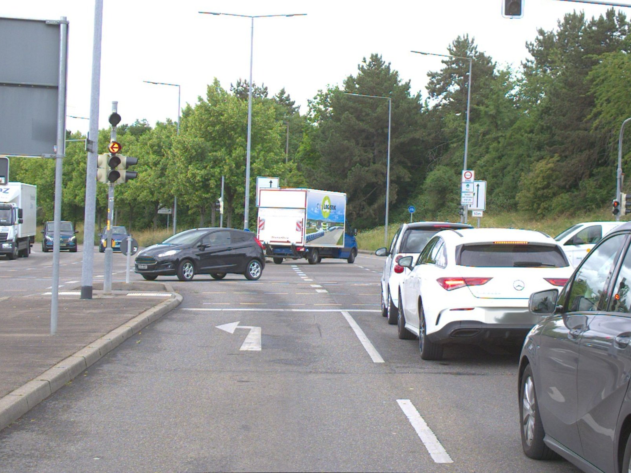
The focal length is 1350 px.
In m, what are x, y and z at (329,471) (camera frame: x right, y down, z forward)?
(0.08, 1.42, 8.21)

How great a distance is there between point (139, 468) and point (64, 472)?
0.45 metres

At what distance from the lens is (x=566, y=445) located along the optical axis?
7865 millimetres

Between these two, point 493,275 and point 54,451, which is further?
point 493,275

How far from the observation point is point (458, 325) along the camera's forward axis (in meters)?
13.9

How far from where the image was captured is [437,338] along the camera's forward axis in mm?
14457

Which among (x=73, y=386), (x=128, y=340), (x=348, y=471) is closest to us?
(x=348, y=471)

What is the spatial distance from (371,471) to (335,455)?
2.20 ft

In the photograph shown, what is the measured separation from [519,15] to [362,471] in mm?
20054

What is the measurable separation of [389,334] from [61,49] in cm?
585

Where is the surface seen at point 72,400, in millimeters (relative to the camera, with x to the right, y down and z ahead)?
(-2020, 1355, 11215)

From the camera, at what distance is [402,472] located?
327 inches

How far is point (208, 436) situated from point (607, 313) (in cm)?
309

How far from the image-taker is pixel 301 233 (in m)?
58.7

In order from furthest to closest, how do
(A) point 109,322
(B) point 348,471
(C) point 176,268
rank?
(C) point 176,268 > (A) point 109,322 > (B) point 348,471

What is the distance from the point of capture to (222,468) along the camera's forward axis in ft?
27.3

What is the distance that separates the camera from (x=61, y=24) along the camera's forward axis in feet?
51.7

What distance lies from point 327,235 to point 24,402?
49791mm

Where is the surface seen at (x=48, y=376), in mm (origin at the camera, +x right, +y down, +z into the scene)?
(-2351, 1228, 11882)

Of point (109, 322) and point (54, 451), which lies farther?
point (109, 322)

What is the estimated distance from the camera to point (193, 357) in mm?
14842

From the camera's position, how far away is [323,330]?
61.8ft

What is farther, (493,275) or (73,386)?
(493,275)
